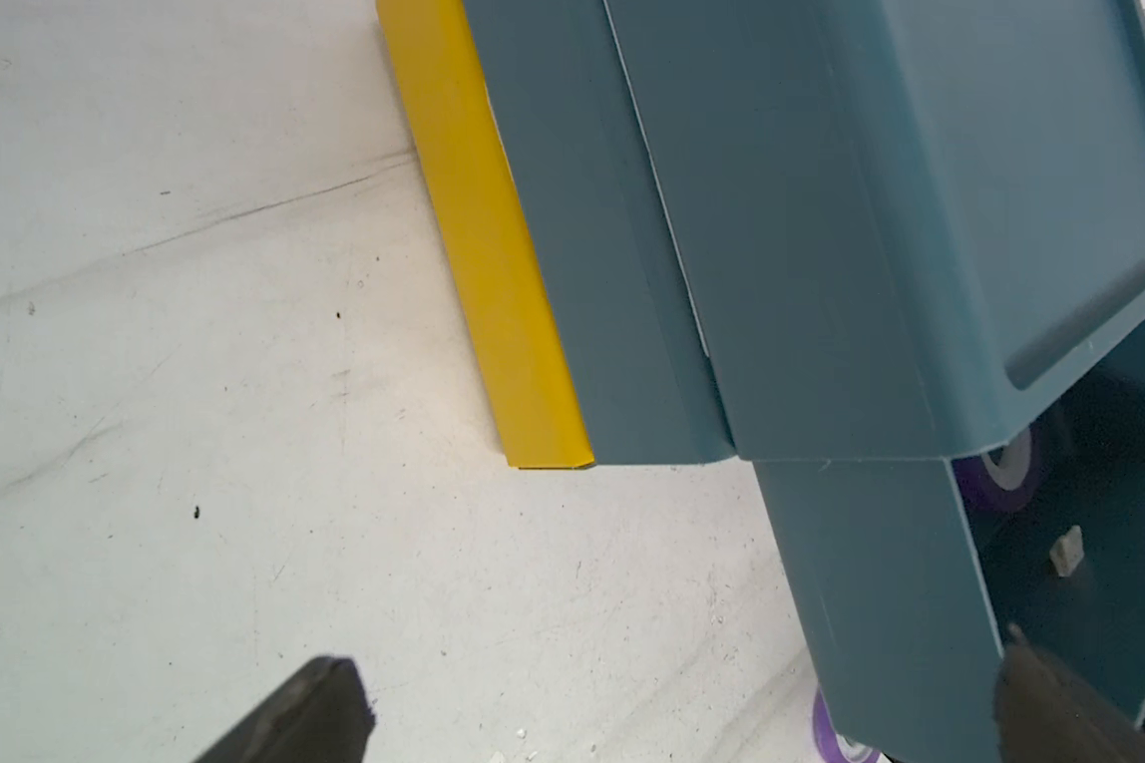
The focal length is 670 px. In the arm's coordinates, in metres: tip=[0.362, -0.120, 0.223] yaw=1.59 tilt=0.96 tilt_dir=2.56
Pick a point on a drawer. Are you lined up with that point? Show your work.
Drawer: at (870, 577)
Spot straight below the gripper: (310, 566)
Gap right in the picture ≈ 0.082 m
Gap up in the picture ≈ 0.004 m
Picture right, in the arm's axes = (cos(yaw), sin(yaw)) = (cos(1.59), sin(1.59)) = (-0.019, 1.000)
Picture up, in the arm's axes = (-sin(yaw), cos(yaw)) = (-1.000, -0.019)
Move = gap right × picture right + gap up × picture up = 0.082 × (-0.019, 1.000) + 0.004 × (-1.000, -0.019) = (-0.006, 0.082) m
Goal = tip + move = (0.362, -0.120) + (-0.006, 0.082) = (0.356, -0.038) m
Distance to move = √((-0.006)² + 0.082²) = 0.082 m
Lined up (within 0.02 m)? 0.082 ≥ 0.02, so no
